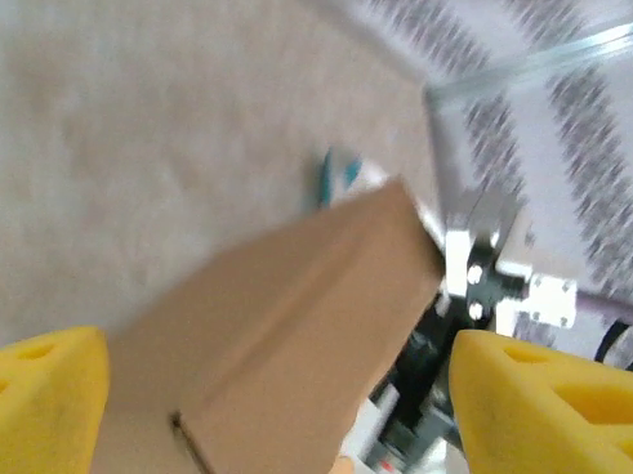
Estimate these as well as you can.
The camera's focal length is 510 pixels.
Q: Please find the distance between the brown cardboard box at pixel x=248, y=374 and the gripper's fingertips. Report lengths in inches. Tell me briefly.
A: The fingertips are 2.5 inches from the brown cardboard box.
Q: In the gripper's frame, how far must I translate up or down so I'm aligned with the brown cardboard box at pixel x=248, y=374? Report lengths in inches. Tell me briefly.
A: The gripper should go 1.9 inches down.
